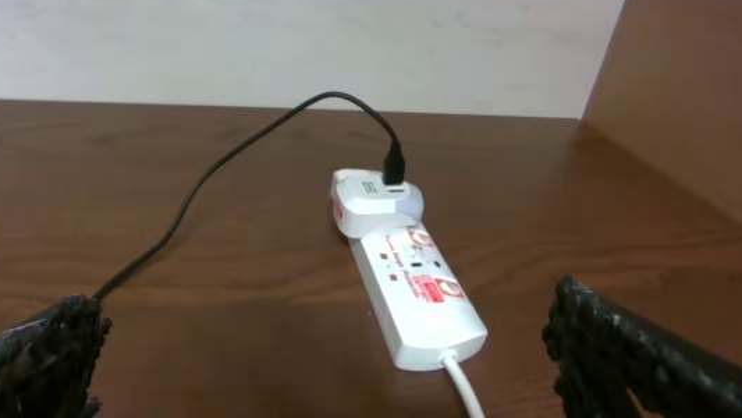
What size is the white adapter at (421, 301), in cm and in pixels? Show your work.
Physical size: about 15.9 cm
Opposite edges: (368, 172), (451, 373)
Apparent size = sqrt((451 - 368)^2 + (373 - 172)^2) = 217 px
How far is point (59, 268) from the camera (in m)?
0.329
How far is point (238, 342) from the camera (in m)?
0.290
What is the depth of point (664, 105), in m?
0.570
